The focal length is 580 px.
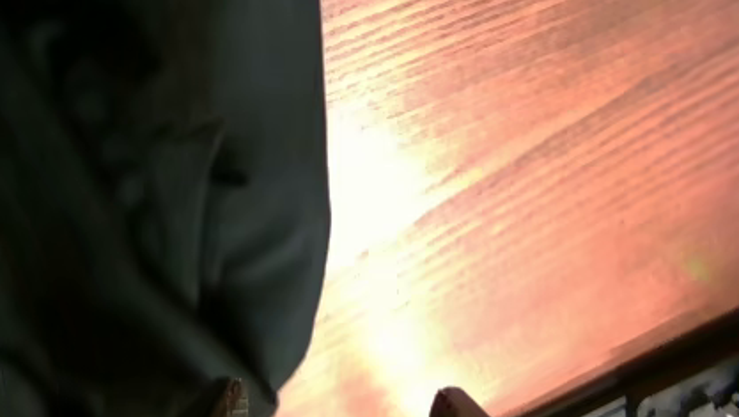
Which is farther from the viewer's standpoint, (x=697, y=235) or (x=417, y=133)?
(x=697, y=235)

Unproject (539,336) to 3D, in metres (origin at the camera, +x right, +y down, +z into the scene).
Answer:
(0.096, 0.072, 0.332)

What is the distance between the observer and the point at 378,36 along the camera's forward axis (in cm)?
20.0

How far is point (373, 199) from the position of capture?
0.24 m

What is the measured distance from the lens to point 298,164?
18.3 cm

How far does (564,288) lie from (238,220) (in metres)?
0.20

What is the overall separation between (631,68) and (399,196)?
0.364ft

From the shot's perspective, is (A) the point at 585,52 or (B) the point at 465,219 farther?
(B) the point at 465,219

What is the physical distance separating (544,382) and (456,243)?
145mm

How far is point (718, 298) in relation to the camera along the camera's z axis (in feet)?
1.22

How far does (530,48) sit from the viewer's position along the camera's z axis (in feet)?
0.73

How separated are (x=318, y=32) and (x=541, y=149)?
12.6 centimetres

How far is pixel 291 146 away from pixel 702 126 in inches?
8.23

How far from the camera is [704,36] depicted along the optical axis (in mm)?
248

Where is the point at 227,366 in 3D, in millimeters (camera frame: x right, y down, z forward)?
(-47, 52, 189)

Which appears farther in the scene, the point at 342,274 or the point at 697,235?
the point at 697,235

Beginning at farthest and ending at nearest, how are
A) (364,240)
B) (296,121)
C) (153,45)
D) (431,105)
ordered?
(364,240)
(431,105)
(296,121)
(153,45)

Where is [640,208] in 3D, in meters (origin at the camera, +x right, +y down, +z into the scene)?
(0.137, 0.000, 0.297)

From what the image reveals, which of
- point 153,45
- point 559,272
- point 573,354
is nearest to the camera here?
point 153,45

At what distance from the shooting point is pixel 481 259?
28.0cm

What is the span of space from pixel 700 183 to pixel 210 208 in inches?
10.02

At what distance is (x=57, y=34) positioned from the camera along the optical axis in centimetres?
13.7

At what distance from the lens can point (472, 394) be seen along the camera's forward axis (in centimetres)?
34.3
